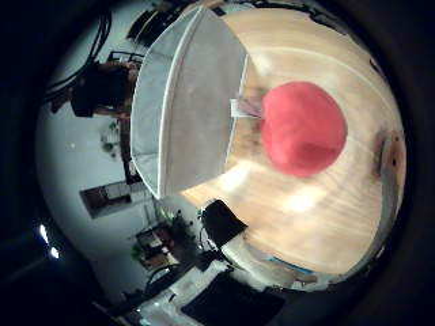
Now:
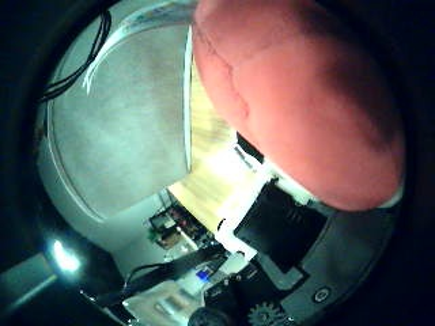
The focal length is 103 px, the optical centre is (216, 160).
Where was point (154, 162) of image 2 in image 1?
[213, 159]
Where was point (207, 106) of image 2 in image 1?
[247, 133]
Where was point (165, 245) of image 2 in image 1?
[148, 265]
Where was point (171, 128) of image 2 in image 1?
[225, 141]
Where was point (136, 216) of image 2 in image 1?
[120, 230]
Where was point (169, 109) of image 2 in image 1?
[227, 130]
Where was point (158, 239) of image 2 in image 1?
[141, 258]
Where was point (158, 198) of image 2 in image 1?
[145, 216]
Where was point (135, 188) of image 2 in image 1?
[198, 173]
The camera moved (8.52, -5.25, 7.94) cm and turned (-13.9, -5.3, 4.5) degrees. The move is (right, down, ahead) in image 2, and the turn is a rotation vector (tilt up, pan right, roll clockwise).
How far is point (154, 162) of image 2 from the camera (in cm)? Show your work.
In image 1: (213, 159)
Lens distortion: too large to triangulate
Depth ≈ 11.3 cm
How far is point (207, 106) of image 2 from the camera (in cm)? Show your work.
In image 1: (247, 133)
Lens distortion: small
Corrected for the turn = (247, 133) rotated by (13.9, 5.3, -4.5) degrees = (258, 99)
Disparity in x = 258 − 207 = 51 px
Pixels from centre = 258 − 216 = 42 px
Depth = (focal length × move right − pixels from centre × move ahead) ÷ disparity = (103 × 8.52 − 42 × 7.94) ÷ 51 = (877.56 − 333.48) ÷ 51 = 544.08 ÷ 51 = 10.7 cm
